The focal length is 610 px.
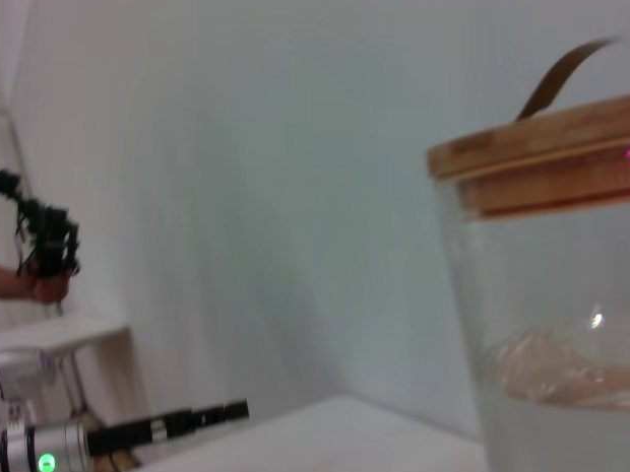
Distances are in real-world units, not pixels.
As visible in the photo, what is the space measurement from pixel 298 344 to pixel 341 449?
310mm

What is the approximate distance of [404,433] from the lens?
30.56 inches

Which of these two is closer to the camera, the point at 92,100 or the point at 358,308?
the point at 358,308

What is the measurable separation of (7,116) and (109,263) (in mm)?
1348

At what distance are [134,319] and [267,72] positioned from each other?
115.5 cm

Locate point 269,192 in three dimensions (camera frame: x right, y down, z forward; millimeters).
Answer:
(-76, -73, 1026)

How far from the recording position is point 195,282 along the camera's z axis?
1388 millimetres

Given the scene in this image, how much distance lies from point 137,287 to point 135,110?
21.38 inches

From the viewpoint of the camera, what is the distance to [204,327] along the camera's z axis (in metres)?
1.406

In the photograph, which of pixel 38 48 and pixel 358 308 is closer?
pixel 358 308

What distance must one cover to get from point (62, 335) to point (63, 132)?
26.74 inches

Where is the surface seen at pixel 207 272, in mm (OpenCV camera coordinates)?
(-230, 78, 1319)

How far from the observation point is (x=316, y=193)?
2.993ft

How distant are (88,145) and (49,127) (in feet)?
1.545

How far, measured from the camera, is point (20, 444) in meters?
0.581

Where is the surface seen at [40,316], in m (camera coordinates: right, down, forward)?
(-1.299, 0.380, 2.946)

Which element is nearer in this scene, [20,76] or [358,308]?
[358,308]

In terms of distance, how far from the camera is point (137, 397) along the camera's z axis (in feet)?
6.825

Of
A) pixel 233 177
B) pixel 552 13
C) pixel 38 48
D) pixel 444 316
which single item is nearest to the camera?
pixel 552 13

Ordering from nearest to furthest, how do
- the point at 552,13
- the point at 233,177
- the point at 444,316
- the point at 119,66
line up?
the point at 552,13
the point at 444,316
the point at 233,177
the point at 119,66

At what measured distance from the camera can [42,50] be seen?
6.818 ft

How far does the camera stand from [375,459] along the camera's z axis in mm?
721

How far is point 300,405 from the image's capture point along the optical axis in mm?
1096
